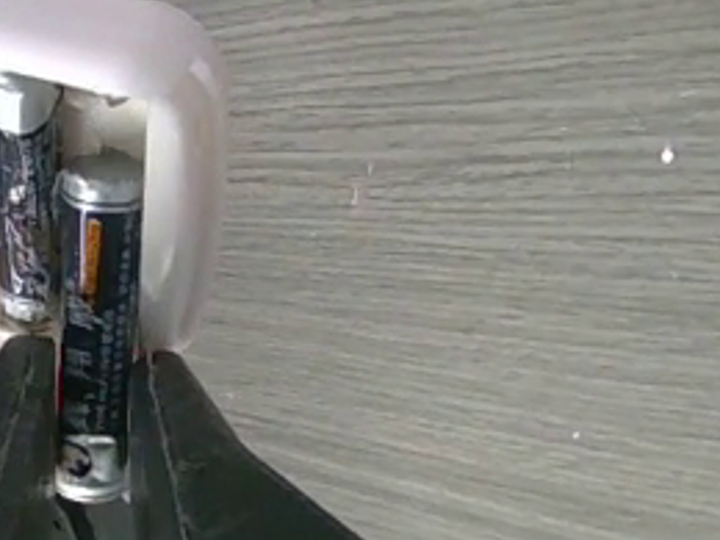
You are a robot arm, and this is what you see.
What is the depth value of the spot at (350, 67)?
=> Roughly 269 millimeters.
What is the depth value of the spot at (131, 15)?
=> Roughly 121 millimeters.
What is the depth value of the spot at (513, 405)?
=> Roughly 293 millimeters.
